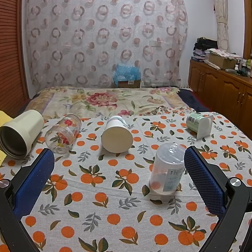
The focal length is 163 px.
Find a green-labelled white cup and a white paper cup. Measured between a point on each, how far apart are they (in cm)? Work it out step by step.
Green-labelled white cup: pixel (200, 125), depth ≈ 39.1 cm
White paper cup: pixel (116, 137), depth ≈ 34.9 cm
Offset across the image ≈ 21.9 cm
Depth offset = 39.1 - 34.9 = 4.2 cm
Total distance = sqrt(offset across the image^2 + depth offset^2) = sqrt(21.9^2 + 4.2^2) = 22.3 cm
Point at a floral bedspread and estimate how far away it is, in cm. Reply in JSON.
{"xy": [109, 100], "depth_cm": 134.7}
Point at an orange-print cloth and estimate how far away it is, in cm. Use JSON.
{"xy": [109, 209], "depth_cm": 22.8}
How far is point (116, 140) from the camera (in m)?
0.351
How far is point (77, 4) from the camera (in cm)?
183.6
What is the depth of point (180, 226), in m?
0.186
